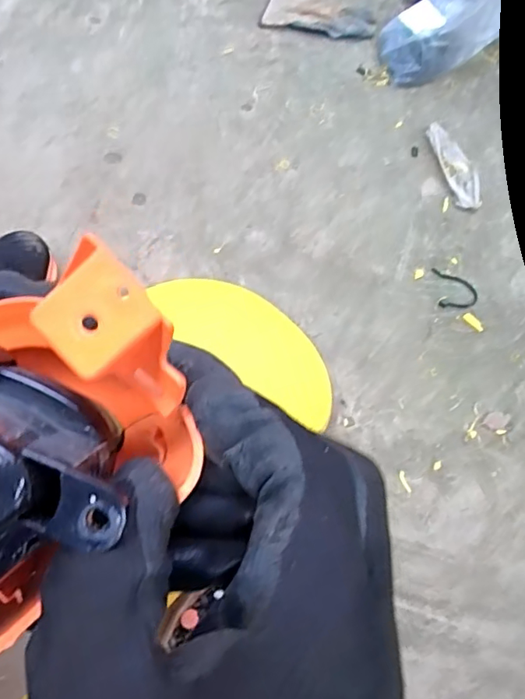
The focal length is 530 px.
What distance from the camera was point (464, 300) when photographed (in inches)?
30.30

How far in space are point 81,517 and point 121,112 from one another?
0.920 meters

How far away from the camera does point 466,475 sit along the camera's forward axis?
2.220ft

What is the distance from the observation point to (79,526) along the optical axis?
0.119 metres

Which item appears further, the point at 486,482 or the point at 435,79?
the point at 435,79

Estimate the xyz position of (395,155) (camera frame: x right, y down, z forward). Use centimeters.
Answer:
(21.7, -31.8, 87.3)

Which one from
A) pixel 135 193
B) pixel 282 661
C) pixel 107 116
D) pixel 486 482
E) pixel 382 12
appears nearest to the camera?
pixel 282 661

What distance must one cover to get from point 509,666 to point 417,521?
0.176 metres

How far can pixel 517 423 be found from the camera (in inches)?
27.77

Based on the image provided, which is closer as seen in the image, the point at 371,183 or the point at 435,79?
the point at 371,183

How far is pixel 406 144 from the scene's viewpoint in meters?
0.880

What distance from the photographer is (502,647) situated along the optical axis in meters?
0.600

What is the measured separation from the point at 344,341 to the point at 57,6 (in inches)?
31.76

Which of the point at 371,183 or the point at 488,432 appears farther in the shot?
the point at 371,183

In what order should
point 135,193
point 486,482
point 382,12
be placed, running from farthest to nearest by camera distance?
point 382,12 > point 135,193 > point 486,482

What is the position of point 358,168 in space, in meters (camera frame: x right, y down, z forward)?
(0.155, -0.291, 0.859)

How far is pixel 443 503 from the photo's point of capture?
2.170 ft

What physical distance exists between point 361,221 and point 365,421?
1.035ft

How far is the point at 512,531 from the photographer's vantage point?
0.654 m

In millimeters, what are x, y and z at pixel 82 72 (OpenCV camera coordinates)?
(-309, -476, 916)

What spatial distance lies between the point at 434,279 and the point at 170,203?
1.354ft

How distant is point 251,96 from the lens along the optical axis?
0.892 metres

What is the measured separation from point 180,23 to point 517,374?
82.5 cm
